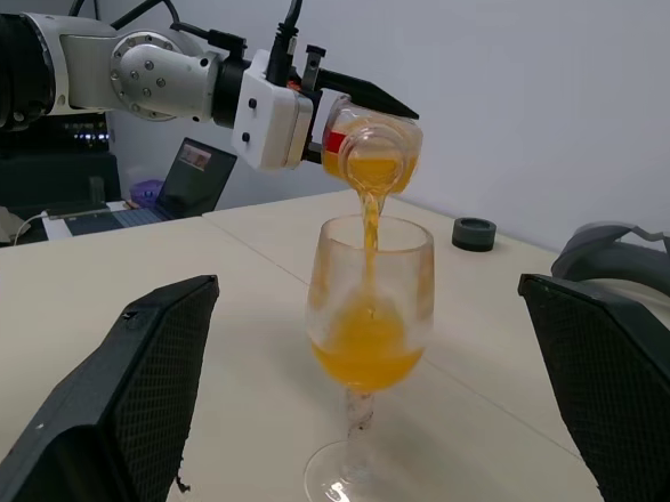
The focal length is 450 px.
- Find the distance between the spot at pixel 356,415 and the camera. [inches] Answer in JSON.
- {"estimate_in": 9.8}
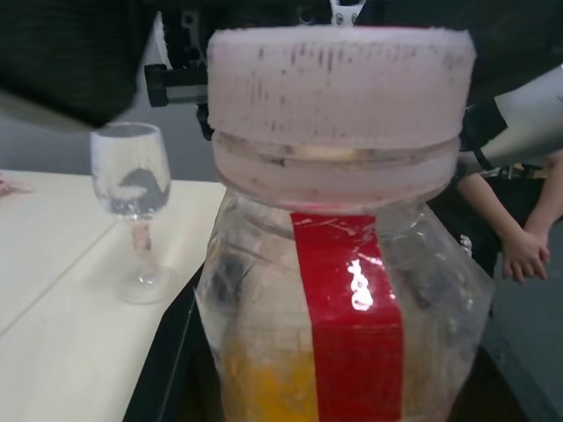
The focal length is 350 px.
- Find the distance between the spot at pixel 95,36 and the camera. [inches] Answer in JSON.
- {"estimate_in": 2.7}
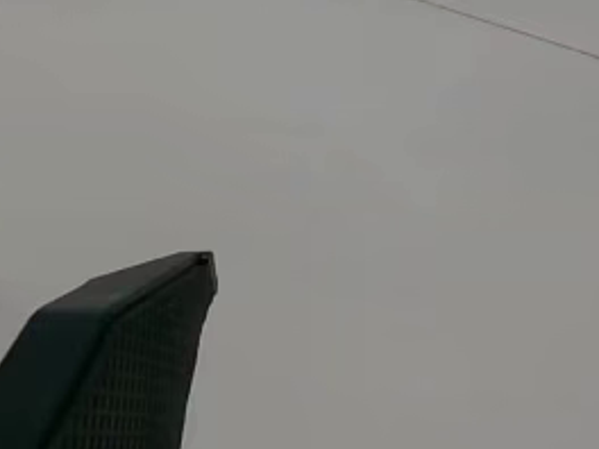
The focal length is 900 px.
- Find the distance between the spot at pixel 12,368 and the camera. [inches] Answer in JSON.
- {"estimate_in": 2.9}
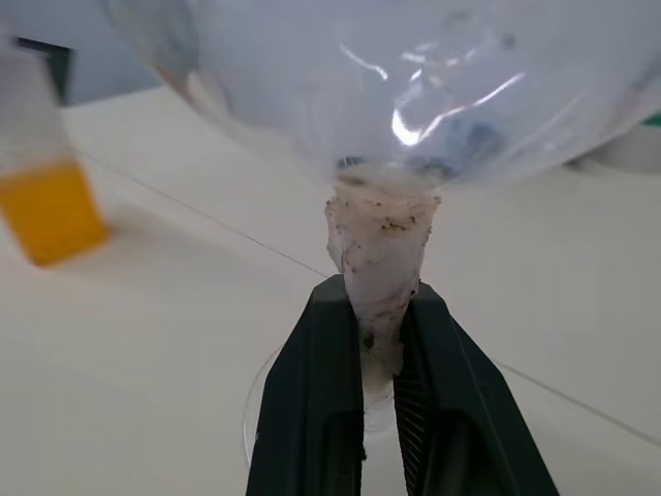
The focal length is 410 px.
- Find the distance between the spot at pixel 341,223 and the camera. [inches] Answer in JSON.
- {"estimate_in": 2.6}
